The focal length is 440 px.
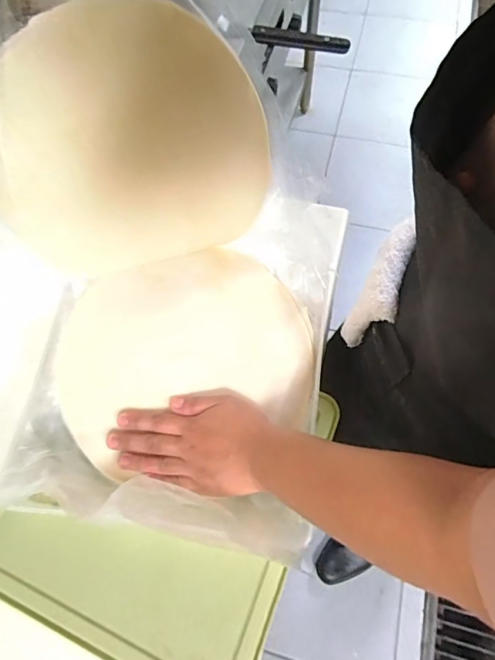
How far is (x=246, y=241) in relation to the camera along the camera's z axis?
482 millimetres

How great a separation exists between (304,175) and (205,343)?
1454 mm

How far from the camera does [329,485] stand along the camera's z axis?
302mm

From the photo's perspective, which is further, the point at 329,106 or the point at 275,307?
the point at 329,106

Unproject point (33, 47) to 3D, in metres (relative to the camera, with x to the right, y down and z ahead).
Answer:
(-0.142, -0.187, 0.285)

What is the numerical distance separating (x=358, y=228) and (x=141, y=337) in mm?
1279

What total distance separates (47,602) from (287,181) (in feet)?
5.317

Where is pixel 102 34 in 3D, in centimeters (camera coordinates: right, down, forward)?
(-9.8, -20.0, 29.1)

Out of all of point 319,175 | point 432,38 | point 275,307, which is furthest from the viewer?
point 432,38

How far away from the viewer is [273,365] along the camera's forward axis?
48.1 centimetres

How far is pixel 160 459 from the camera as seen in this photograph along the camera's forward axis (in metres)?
0.436

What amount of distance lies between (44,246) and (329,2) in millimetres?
2509

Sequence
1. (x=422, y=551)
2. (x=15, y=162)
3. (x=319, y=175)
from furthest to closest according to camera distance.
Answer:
(x=319, y=175) > (x=15, y=162) > (x=422, y=551)

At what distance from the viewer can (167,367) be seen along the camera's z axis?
481 mm

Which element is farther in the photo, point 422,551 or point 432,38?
point 432,38

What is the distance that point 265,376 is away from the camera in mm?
480

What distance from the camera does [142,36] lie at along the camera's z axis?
301 mm

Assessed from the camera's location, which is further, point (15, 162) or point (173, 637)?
point (173, 637)

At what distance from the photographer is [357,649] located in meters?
1.052

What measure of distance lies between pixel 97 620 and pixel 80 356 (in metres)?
0.244

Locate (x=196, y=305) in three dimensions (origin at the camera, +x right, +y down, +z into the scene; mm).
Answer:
(-56, -28, 491)

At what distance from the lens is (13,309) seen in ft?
1.673

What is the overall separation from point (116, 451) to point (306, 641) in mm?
901
